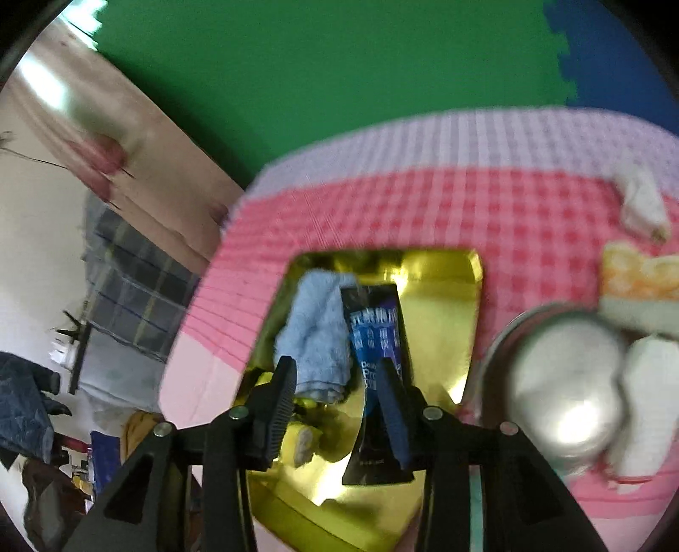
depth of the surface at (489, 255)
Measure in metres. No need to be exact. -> Depth: 0.19m.
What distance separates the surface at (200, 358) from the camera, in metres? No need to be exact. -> The depth is 0.36m.
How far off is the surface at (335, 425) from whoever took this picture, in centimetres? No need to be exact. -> Estimated at 20cm.
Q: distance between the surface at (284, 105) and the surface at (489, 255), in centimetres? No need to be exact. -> Close to 45cm.
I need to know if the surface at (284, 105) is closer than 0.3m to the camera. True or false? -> False.
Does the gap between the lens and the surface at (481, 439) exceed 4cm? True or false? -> True.
